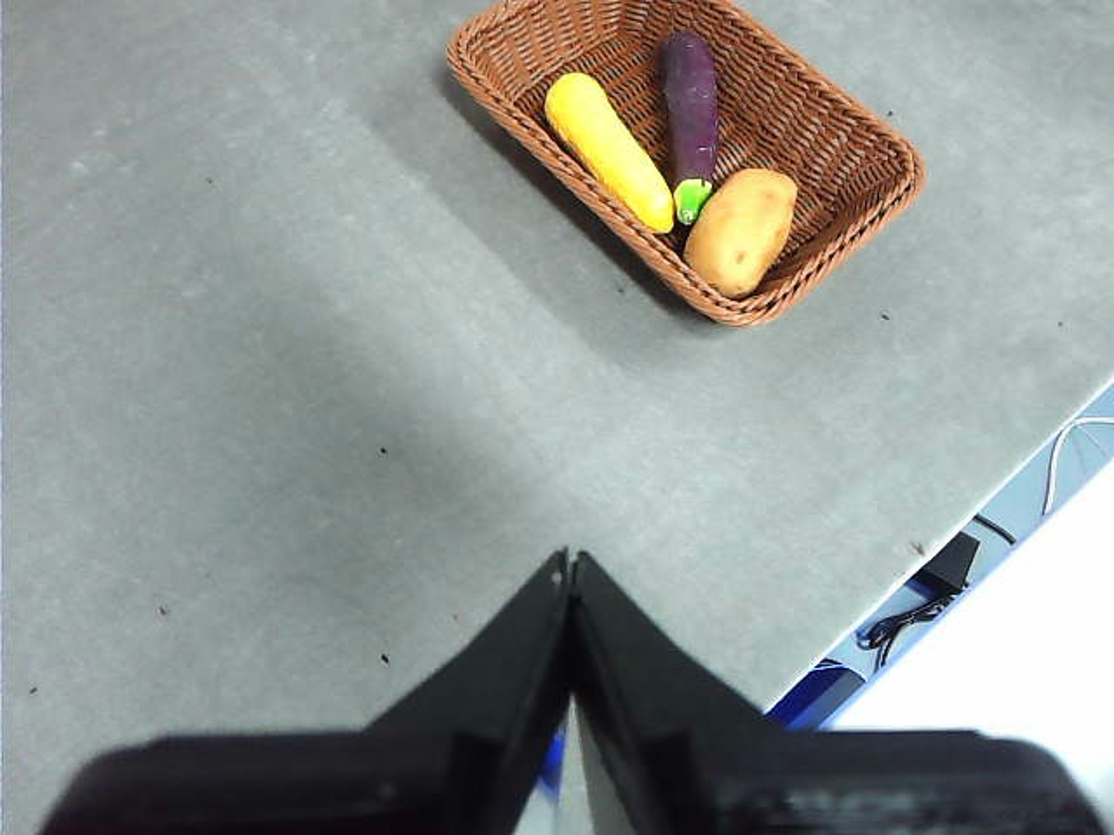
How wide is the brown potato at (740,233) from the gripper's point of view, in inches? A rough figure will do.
2 inches.
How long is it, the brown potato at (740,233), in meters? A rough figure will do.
0.09 meters.
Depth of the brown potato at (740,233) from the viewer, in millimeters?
491 millimeters.
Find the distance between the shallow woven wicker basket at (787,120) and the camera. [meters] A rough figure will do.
0.57 meters.
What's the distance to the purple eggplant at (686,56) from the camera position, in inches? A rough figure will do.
23 inches.
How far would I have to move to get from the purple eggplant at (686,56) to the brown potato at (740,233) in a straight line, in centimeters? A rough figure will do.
17 centimeters.
